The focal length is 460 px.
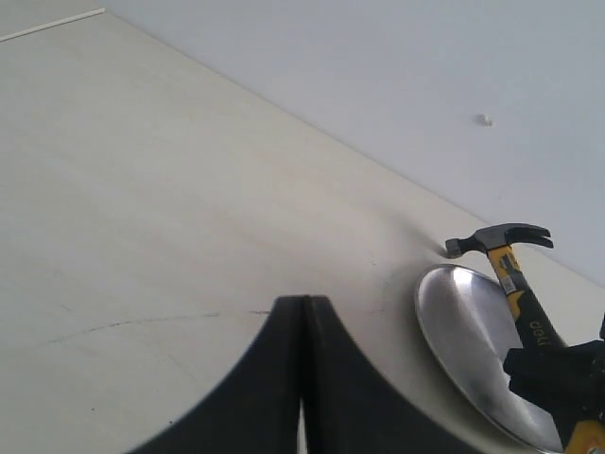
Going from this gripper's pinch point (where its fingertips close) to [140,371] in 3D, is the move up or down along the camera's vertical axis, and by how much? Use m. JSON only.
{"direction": "down", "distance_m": 0.067}

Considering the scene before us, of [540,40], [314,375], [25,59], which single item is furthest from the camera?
[540,40]

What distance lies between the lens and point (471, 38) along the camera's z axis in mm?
550

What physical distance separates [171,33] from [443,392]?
1.805 feet

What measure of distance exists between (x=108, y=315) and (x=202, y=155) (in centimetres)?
22.1

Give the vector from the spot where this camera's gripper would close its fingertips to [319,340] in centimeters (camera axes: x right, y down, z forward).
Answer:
(0.2, -0.5, -2.8)

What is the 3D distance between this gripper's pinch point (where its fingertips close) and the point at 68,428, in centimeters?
18.9

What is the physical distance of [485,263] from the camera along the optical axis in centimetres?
57.6

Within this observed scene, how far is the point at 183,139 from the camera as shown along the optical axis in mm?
488

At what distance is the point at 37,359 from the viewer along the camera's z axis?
25.9 centimetres

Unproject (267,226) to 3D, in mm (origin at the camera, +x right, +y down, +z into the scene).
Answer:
(-32, 19, 438)

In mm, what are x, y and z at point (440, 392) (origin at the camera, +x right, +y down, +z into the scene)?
(112, 149, 376)

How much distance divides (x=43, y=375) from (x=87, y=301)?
0.178 ft

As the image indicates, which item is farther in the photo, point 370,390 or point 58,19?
point 58,19

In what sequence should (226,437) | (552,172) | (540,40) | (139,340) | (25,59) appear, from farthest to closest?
(552,172), (540,40), (25,59), (139,340), (226,437)

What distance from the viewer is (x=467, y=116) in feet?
1.968

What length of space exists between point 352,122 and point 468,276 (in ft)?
0.857

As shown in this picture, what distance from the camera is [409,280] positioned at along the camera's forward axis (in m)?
0.476

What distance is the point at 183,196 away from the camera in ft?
1.376

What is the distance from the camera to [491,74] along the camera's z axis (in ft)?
1.856

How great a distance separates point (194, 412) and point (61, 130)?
0.408 metres

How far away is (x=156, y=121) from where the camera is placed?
0.492 metres

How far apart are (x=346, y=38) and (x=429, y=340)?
379 mm

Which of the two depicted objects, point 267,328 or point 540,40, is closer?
point 267,328

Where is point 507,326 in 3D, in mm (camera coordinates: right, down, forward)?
(213, 125, 485)

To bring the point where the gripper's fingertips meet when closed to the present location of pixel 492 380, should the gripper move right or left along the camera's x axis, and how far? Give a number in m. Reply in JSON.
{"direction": "right", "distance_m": 0.167}

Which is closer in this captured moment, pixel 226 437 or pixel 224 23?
pixel 226 437
